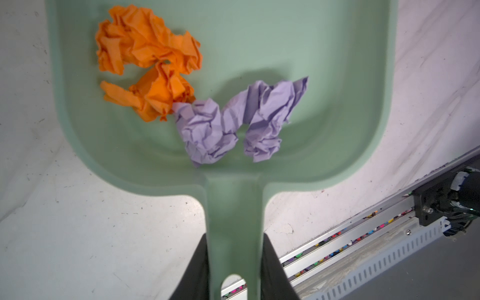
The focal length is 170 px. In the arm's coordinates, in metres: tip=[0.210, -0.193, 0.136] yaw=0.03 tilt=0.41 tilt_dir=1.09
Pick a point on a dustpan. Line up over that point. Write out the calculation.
Dustpan: pixel (285, 39)
Where the gripper would land: (234, 245)
Error right in the image ≈ 0.030 m
Error up in the image ≈ 0.105 m
Image right, in the arm's axes = (cos(yaw), sin(yaw)) = (cos(0.03), sin(0.03)) = (1.000, 0.030)
Image up, in the arm's axes = (-sin(yaw), cos(yaw)) = (-0.030, 1.000)
Move = error right · image right + error up · image up = 0.030 · (1.000, 0.030) + 0.105 · (-0.030, 1.000) = (0.027, 0.106) m
Goal = tip + move = (0.210, -0.193) + (0.027, 0.106) = (0.237, -0.087) m
Distance to move = √(0.027² + 0.106²) = 0.109 m
Lined up already (within 0.02 m)? 0.109 ≥ 0.02, so no
